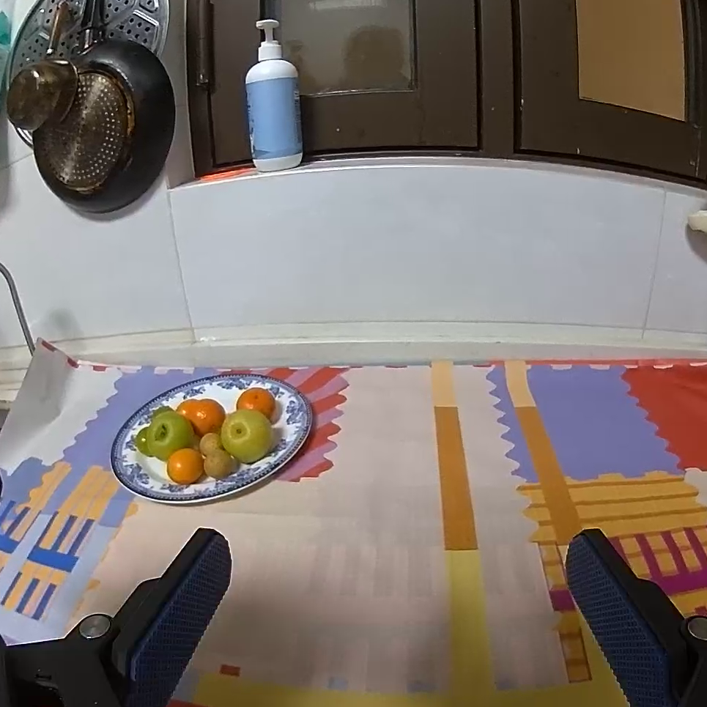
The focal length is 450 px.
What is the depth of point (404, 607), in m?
0.280
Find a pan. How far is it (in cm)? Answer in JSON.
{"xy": [105, 154], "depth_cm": 37.5}
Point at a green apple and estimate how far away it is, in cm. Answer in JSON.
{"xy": [247, 436], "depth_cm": 38.5}
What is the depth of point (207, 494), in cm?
35.5
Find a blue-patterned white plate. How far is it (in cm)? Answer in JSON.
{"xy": [141, 472], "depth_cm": 38.2}
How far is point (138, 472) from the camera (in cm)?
38.1
